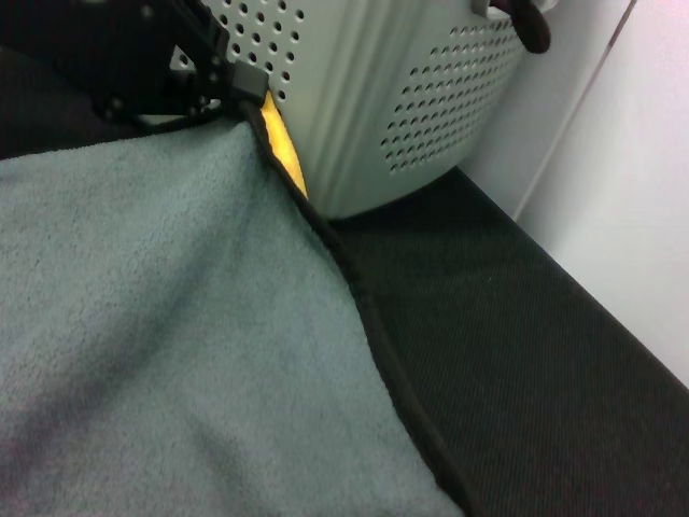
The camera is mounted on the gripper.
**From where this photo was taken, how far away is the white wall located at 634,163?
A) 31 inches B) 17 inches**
B)

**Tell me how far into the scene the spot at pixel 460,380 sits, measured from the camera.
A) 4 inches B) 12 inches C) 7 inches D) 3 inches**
B)

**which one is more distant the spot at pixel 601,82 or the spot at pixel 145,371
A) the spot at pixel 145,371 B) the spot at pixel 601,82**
B)

